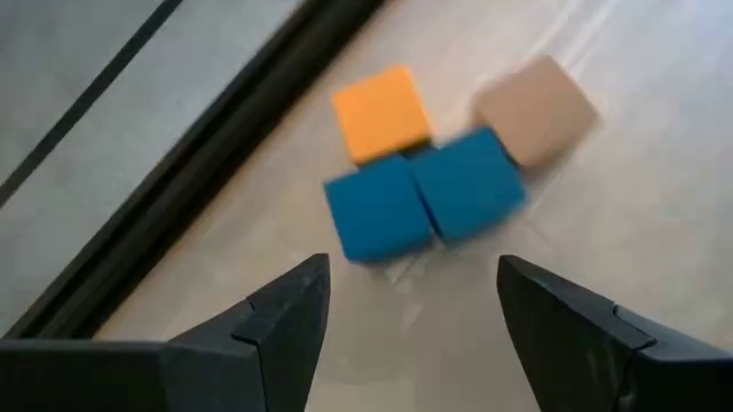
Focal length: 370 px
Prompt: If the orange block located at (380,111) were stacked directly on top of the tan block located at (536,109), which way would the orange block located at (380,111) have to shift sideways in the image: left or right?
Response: right

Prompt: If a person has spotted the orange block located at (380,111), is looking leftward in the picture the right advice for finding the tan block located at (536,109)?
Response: no

